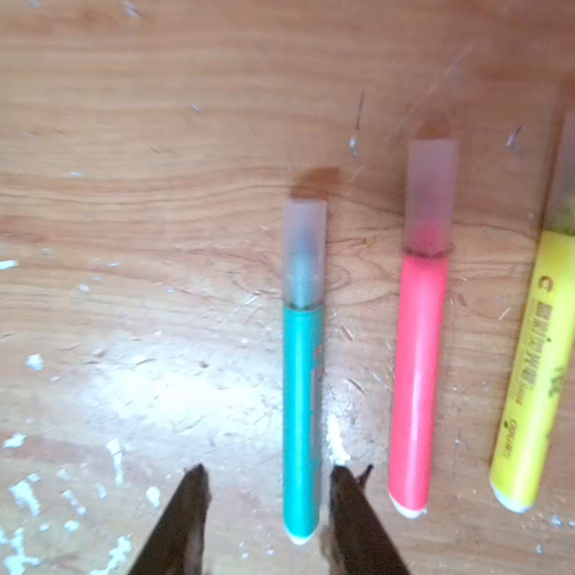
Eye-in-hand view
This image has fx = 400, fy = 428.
Input: If a grasp were aimed at the exact centre of this view, on which side of the pink pen located at 430,191 would the gripper close, left or right?
Output: left
Input: If the teal pen located at 306,214 is towed to the right on screen, is it being pulled toward the pink pen located at 430,191?
Output: yes
